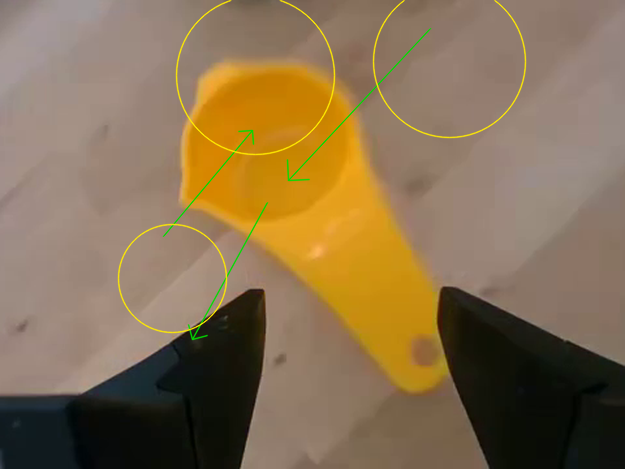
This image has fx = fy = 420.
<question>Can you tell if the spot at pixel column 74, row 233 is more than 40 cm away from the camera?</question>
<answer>no</answer>
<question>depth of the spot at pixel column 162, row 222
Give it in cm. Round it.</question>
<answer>about 18 cm</answer>
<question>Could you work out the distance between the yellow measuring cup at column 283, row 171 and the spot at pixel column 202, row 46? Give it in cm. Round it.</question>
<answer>about 8 cm</answer>
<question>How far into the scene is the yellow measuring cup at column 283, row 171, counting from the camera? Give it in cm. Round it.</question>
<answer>about 18 cm</answer>
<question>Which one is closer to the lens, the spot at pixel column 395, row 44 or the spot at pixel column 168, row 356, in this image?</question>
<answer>the spot at pixel column 168, row 356</answer>
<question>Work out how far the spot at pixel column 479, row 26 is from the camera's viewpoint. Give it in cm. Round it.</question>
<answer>about 19 cm</answer>
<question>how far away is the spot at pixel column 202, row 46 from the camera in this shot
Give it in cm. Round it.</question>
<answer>about 21 cm</answer>
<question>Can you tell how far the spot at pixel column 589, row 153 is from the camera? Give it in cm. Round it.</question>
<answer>about 17 cm</answer>
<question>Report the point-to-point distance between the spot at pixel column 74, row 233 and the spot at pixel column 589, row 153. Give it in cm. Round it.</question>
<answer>about 22 cm</answer>
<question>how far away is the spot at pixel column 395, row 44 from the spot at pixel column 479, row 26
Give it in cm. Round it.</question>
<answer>about 4 cm</answer>
